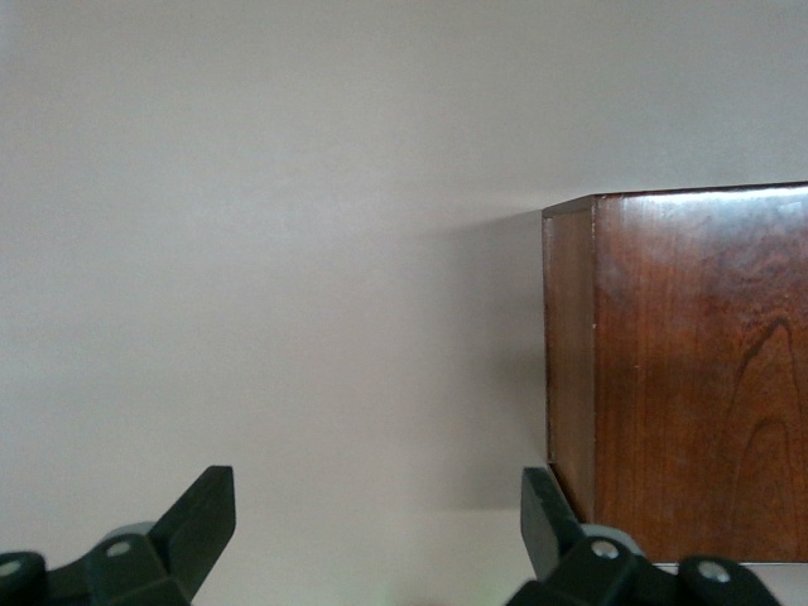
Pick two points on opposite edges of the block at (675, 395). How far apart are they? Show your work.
Real size ≈ 33.6 cm
Edge pixels: (675, 191), (675, 559)
Apparent size = 559 − 191 = 368 px
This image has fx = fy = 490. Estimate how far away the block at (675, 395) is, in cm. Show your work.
Depth = focal length × real size / apparent size = 490 × 33.6 / 368 = 44.7 cm
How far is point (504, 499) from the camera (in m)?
0.677
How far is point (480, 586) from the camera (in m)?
0.697
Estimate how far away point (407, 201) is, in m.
0.633
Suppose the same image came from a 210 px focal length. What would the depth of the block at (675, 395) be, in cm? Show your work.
Depth = focal length × real size / apparent size = 210 × 33.6 / 368 = 19.2 cm
